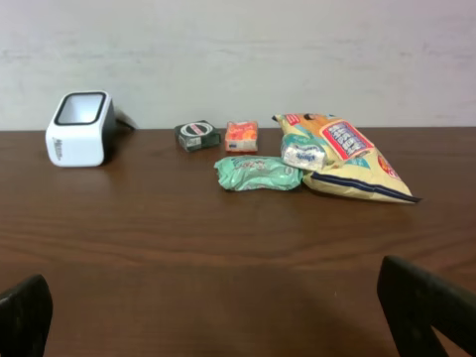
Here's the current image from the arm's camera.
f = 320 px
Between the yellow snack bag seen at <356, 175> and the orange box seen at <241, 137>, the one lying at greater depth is the orange box.
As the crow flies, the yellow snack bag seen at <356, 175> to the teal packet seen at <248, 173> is 0.13m.
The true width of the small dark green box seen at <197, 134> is 0.07m.
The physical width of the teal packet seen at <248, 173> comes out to 0.04m.
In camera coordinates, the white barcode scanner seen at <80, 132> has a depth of 0.47m.
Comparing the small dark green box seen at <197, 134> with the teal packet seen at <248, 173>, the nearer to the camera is the teal packet.
